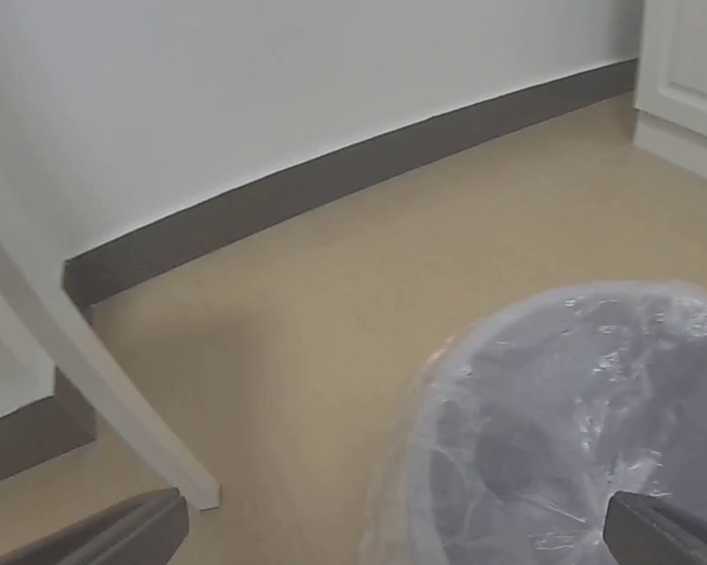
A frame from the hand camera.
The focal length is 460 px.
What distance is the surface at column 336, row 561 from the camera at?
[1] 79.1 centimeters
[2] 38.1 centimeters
[2] 38.1 centimeters
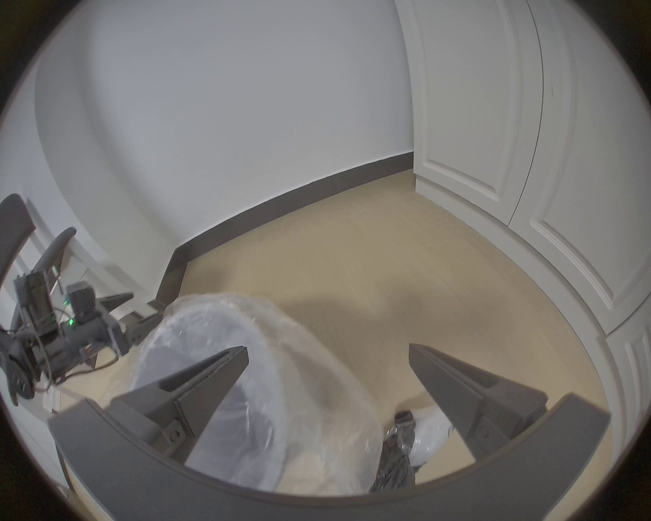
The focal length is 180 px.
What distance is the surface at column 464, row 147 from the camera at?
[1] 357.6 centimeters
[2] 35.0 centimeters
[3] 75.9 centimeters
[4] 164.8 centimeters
[2] 35.0 centimeters
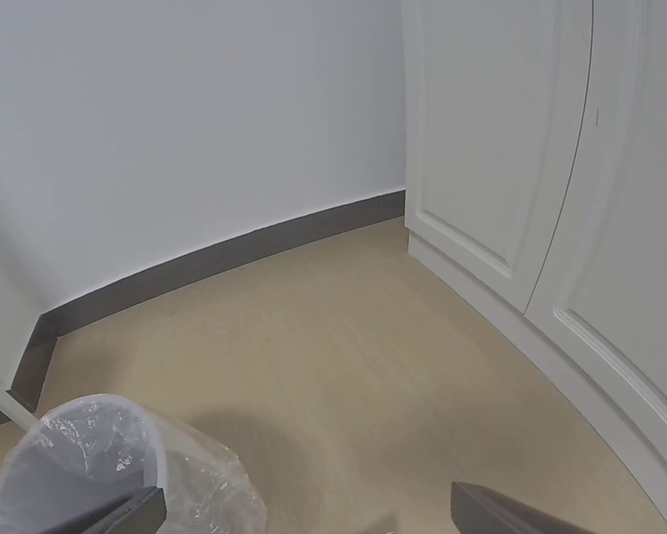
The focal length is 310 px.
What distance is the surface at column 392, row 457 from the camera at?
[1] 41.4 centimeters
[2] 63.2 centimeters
[1] 41.4 centimeters
